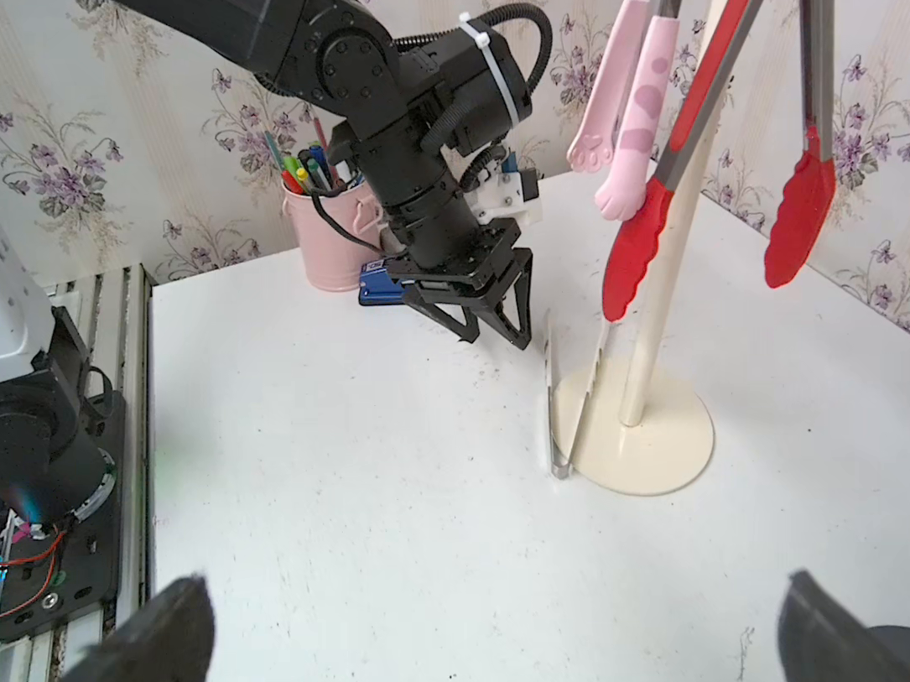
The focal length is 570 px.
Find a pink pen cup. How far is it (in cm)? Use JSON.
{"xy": [330, 257], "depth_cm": 61.7}
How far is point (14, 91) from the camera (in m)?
0.560
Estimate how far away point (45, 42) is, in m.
0.549
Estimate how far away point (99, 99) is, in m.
0.594
